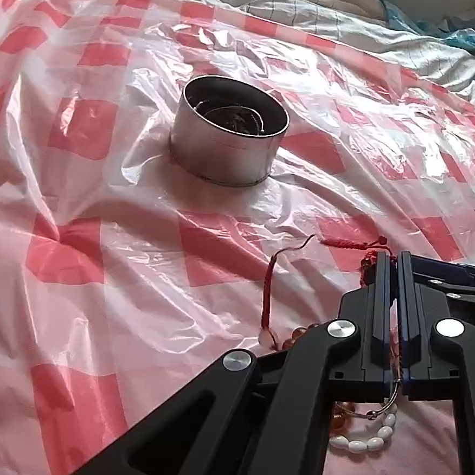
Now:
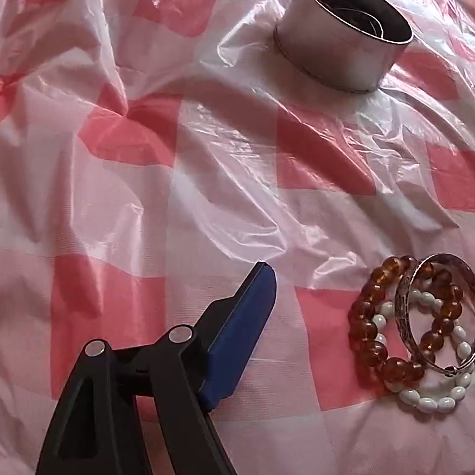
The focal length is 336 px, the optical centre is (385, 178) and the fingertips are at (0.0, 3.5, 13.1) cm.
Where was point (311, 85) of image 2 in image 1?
[205, 188]
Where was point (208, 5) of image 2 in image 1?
[108, 127]
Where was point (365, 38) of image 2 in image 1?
[242, 139]
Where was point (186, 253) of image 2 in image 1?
[127, 352]
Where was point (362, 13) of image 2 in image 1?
[242, 108]
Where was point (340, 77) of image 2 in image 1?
[229, 176]
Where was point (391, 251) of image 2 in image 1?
[298, 323]
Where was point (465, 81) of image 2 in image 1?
[350, 151]
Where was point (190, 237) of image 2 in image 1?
[127, 339]
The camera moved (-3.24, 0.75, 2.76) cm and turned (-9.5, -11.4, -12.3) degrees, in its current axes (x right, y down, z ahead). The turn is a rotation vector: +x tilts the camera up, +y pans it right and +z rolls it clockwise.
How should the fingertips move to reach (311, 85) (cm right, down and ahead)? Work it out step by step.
Same point in image 1: (205, 188)
Lens distortion: too large to triangulate
Depth by eye ~ 21.3 cm
Right of the camera ~ -4.9 cm
Down from the camera ~ -6.2 cm
Offset = (right, down, depth) - fingertips = (-4.9, -6.2, 21.3) - (0.0, 3.5, 13.1) = (-4.9, -9.7, 8.2) cm
Between the fingers? no
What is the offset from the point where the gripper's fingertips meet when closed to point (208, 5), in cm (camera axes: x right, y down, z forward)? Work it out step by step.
Same point in image 1: (108, 127)
Lens distortion: too large to triangulate
Depth by eye ~ 18.9 cm
Right of the camera ~ -12.4 cm
Down from the camera ~ -12.2 cm
Offset = (right, down, depth) - fingertips = (-12.4, -12.2, 18.9) - (0.0, 3.5, 13.1) = (-12.4, -15.7, 5.8) cm
Between the fingers? no
